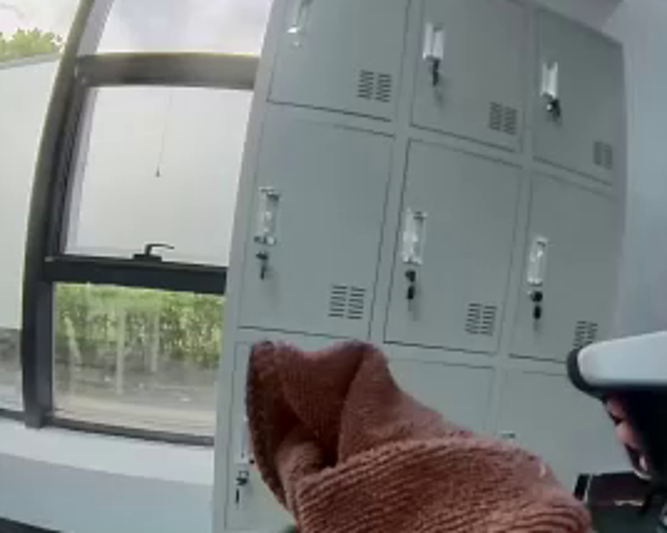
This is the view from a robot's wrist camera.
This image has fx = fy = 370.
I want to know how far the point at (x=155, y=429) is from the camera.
around 120.8 cm
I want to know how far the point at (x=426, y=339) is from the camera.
around 71.8 cm
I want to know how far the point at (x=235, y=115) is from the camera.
around 143.5 cm
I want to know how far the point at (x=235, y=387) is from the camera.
around 65.9 cm
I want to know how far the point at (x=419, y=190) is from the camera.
around 74.4 cm
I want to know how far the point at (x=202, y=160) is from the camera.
around 140.7 cm
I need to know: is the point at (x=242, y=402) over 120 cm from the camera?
no
